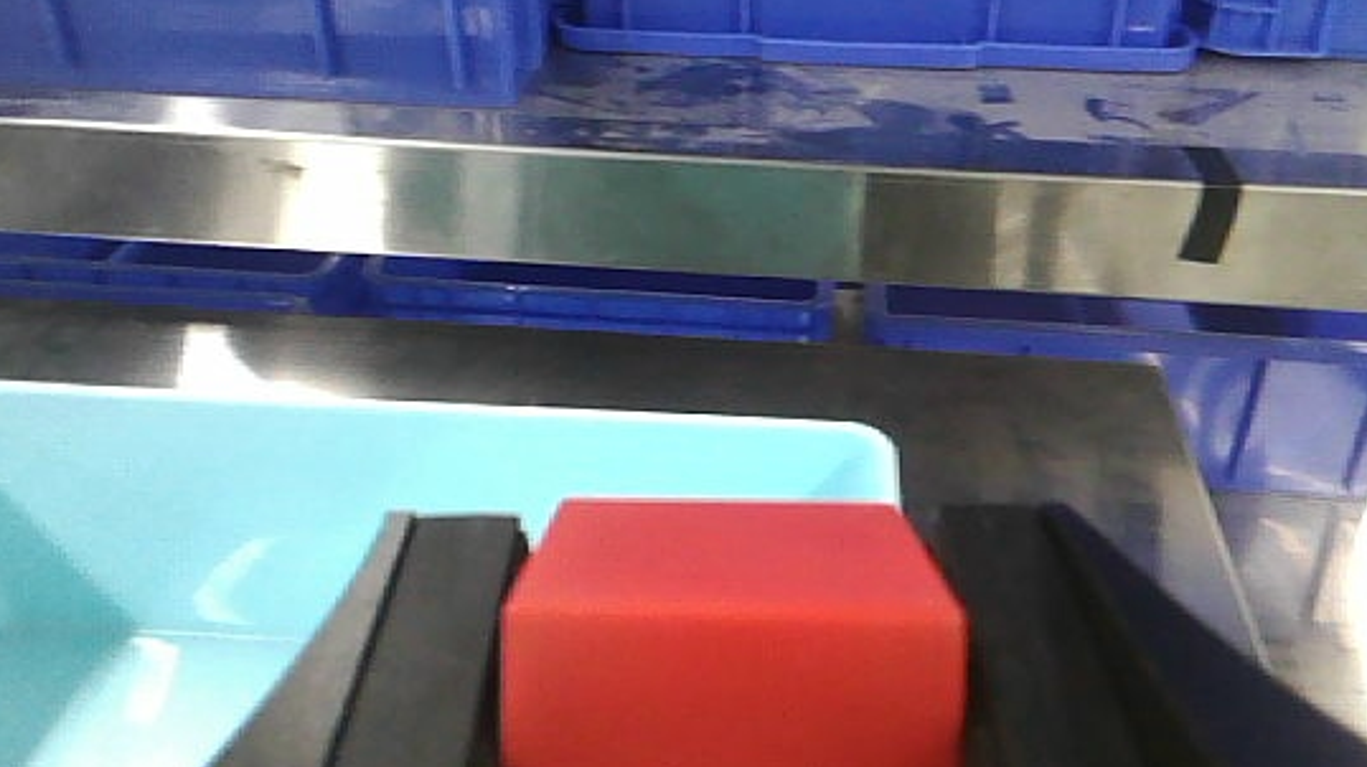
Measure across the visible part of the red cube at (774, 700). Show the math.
Real size ≈ 3.4 cm
Endpoints: (501, 700), (966, 700)
Size in pixels = 966 - 501 = 465 px
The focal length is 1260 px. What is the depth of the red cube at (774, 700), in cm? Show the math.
Distance from the camera = focal length · real size / size in pixels = 1260 · 3.4 / 465 = 9.2 cm
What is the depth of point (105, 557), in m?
0.44
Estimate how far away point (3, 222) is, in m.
0.60
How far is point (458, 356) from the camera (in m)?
0.60
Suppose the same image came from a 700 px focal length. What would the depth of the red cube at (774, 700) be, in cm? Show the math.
Distance from the camera = focal length · real size / size in pixels = 700 · 3.4 / 465 = 5.1 cm
